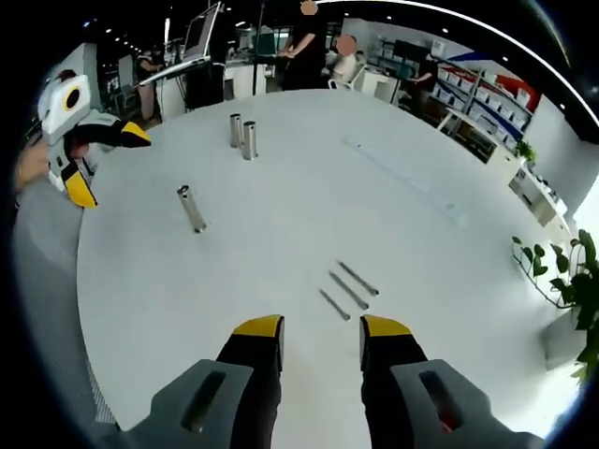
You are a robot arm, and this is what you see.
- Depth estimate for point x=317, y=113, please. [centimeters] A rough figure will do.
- Around 49cm.
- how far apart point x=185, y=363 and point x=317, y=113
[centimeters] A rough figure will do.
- It's about 60cm.
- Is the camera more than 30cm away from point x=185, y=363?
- Nope
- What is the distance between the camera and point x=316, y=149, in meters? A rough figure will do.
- That's 0.35m.
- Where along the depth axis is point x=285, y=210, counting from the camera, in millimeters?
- Close to 247mm.
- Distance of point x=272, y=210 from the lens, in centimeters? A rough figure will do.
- Roughly 24cm.
